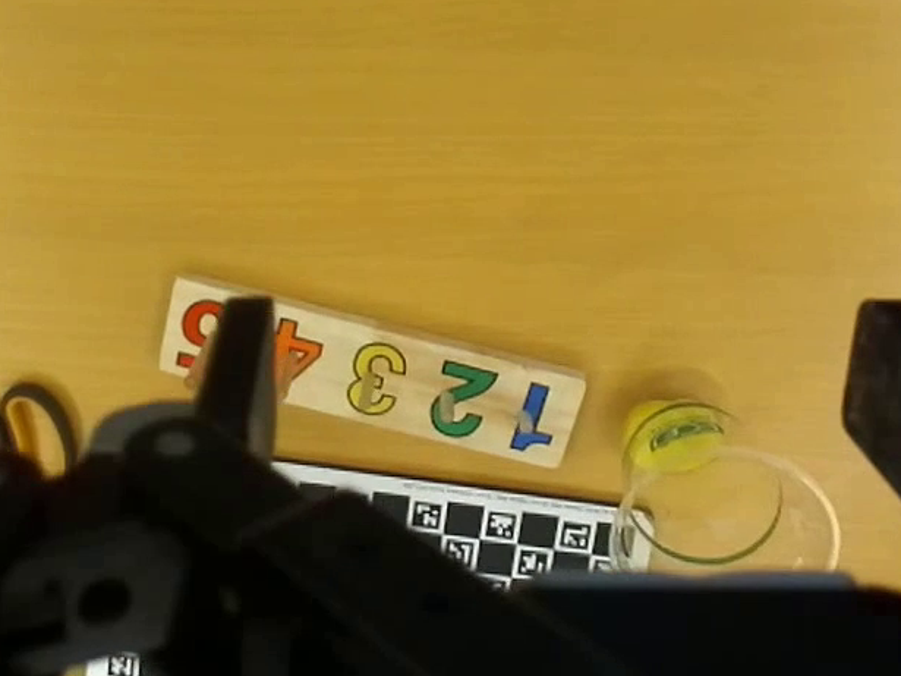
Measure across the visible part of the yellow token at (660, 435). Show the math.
Real span ≈ 4.8 cm
Edges: (626, 435), (724, 435)
Span in the image = 724 - 626 = 98 px
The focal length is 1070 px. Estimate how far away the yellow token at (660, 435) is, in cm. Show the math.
Depth = focal length · real span / span in the image = 1070 · 4.8 / 98 = 52.4 cm
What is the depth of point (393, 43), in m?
0.510
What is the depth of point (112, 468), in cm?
11.5
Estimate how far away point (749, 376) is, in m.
0.547
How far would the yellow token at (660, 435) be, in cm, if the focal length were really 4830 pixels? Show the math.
Depth = focal length · real span / span in the image = 4830 · 4.8 / 98 = 236.6 cm
